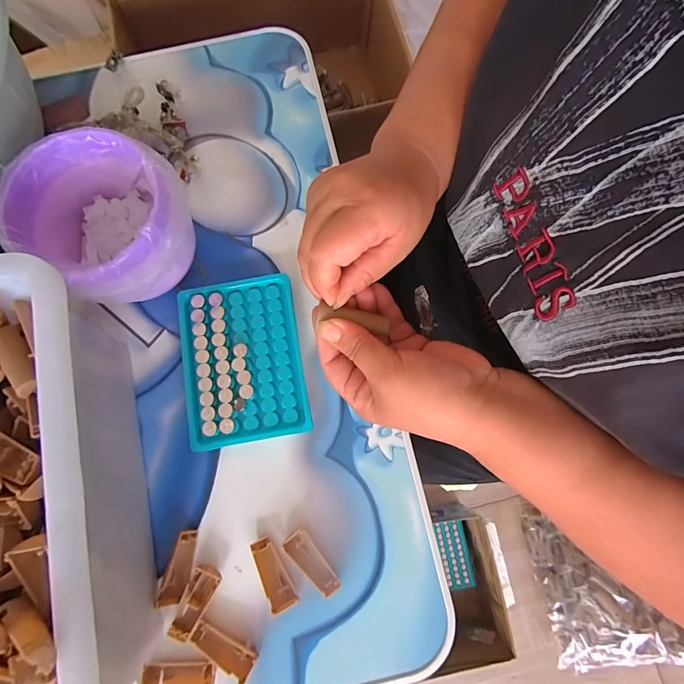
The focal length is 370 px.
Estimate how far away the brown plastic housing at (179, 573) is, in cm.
27.2
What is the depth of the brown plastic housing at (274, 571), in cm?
27.3
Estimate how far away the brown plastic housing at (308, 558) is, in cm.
27.4
